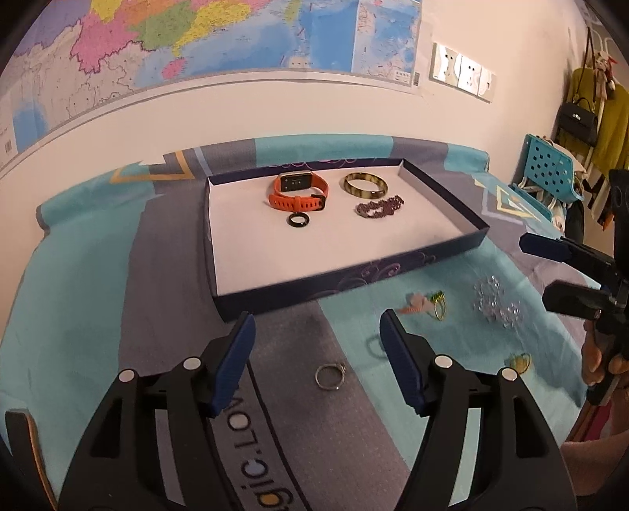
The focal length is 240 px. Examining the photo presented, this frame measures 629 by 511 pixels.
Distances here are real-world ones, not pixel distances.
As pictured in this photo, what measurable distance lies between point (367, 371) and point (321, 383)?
3.2 centimetres

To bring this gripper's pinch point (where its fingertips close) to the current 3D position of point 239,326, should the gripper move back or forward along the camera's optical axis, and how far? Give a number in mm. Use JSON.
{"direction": "back", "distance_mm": 30}

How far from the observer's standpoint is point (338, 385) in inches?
5.43

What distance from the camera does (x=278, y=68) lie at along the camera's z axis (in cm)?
27.8

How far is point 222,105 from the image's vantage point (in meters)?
0.287

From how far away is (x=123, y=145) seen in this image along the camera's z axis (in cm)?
25.3

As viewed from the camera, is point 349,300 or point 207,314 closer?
point 207,314

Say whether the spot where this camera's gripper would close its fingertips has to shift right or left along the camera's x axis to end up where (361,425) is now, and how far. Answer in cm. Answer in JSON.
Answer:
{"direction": "right", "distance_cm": 2.8}

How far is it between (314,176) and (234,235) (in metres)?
0.127

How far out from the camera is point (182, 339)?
148 millimetres

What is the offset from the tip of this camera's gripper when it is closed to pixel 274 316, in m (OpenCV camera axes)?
(-0.031, 0.012, 0.042)

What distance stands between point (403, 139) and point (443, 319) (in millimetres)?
377

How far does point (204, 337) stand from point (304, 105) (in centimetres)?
35.0

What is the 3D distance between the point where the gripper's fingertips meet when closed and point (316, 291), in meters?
0.047

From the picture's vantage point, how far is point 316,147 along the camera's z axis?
0.366m

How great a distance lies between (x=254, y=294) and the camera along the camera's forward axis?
153mm

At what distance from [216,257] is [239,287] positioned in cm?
4.3

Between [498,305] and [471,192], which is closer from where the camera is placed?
[498,305]

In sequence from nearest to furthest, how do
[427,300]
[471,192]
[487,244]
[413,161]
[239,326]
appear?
[239,326], [427,300], [487,244], [471,192], [413,161]

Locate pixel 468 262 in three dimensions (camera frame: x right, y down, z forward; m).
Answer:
(0.168, 0.010, 0.231)

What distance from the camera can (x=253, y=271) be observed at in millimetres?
201

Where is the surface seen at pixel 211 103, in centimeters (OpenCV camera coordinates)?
(-15.3, -21.7, 27.8)

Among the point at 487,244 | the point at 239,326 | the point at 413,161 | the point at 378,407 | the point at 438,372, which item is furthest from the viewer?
the point at 413,161

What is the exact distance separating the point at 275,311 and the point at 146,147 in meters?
0.320

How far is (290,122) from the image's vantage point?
0.343 meters

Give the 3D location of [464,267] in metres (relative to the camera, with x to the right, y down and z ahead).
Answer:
(0.159, 0.016, 0.225)

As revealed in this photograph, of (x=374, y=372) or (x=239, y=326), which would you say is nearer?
(x=239, y=326)
